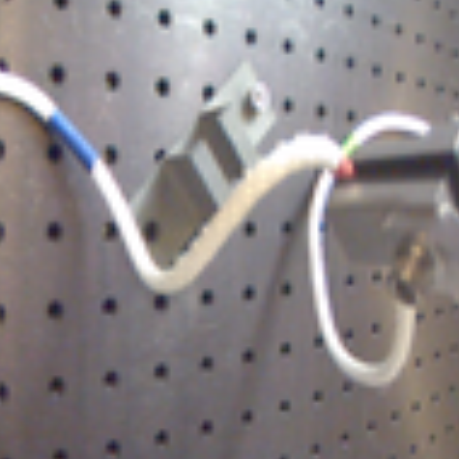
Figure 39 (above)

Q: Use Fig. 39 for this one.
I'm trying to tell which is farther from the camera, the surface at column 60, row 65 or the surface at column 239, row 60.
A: The surface at column 239, row 60
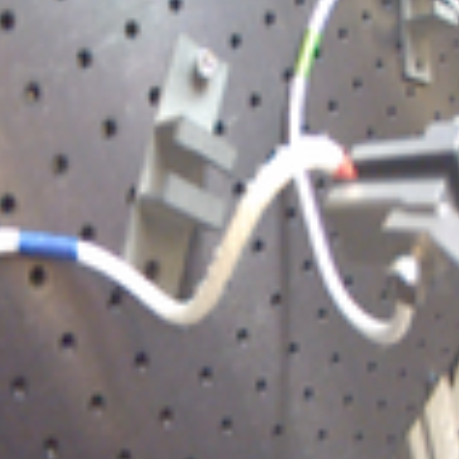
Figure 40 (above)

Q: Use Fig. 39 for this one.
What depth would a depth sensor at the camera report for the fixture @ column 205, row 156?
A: ~207 millimeters
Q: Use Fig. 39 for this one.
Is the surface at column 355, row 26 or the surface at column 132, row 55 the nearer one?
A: The surface at column 132, row 55
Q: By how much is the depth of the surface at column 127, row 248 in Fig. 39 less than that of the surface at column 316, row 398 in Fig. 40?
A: 79 millimeters
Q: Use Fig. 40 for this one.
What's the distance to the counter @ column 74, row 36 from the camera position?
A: ~198 millimeters
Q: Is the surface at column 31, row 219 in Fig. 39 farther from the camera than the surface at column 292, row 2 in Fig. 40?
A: No
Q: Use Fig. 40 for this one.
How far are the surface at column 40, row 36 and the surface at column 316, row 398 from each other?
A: ~204 millimeters
